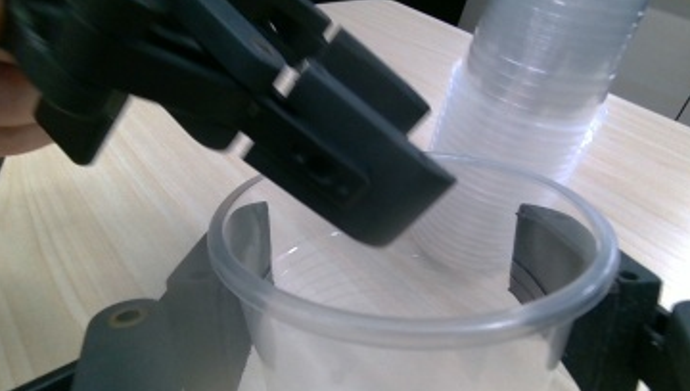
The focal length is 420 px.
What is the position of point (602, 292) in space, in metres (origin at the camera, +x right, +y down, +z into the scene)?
(0.040, 0.015, 0.063)

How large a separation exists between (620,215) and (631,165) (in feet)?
0.272

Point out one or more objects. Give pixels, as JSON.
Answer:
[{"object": "single clear plastic cup", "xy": [411, 359]}]

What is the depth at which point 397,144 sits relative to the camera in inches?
3.15

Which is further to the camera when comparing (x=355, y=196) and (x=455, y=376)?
(x=355, y=196)

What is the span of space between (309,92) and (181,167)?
8.24 inches

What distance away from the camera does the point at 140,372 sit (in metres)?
0.052

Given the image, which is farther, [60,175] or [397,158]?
[60,175]

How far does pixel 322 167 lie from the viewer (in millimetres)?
74

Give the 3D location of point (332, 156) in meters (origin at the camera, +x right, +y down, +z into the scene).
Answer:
(-0.002, -0.007, 0.077)

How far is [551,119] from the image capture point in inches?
6.39

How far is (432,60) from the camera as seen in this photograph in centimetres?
46.0

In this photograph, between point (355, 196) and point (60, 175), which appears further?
point (60, 175)

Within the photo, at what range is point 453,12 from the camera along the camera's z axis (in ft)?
4.700

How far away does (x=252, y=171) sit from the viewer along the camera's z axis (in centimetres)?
26.5

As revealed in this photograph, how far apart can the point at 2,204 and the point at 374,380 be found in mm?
244

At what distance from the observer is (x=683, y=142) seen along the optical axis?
378mm

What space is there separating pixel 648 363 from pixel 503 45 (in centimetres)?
13.4
